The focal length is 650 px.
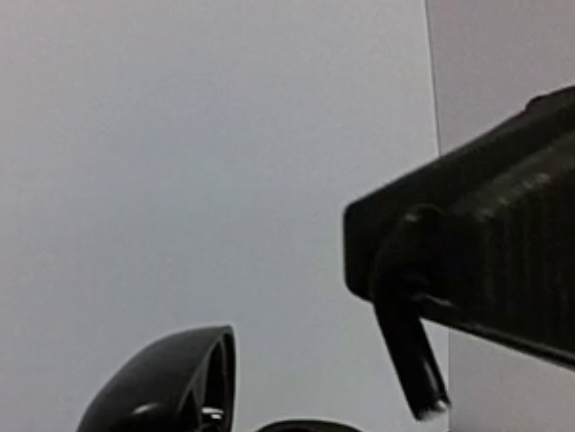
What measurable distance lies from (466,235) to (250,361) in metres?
0.70

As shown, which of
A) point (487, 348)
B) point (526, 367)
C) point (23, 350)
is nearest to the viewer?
point (23, 350)

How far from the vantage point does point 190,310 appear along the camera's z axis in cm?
71.6

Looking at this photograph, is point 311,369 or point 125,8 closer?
point 125,8

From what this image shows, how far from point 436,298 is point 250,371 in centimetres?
70.2

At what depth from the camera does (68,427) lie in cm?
61.6

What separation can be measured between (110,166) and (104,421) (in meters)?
0.60

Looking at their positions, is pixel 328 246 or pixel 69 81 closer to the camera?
pixel 69 81

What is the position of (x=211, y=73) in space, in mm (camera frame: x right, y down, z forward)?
(-87, -164, 742)

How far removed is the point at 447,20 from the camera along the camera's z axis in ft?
3.22

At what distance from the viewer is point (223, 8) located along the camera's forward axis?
0.75m

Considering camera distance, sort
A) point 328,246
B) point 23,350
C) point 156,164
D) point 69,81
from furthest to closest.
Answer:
point 328,246 > point 156,164 > point 69,81 > point 23,350

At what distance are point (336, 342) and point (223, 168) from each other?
285mm

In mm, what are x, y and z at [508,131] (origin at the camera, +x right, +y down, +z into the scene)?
(42, -16, 119)

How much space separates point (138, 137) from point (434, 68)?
53.1 centimetres

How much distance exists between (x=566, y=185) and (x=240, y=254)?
26.82 inches

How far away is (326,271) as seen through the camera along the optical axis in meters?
0.85

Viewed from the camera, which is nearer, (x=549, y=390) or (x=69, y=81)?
(x=69, y=81)

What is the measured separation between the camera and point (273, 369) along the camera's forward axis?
2.587ft

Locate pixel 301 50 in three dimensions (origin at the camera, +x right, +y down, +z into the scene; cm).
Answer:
(1.8, -21.3, 82.9)

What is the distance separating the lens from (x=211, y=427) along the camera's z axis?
0.291 ft

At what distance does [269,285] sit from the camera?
2.580 feet

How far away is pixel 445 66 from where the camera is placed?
0.99 m
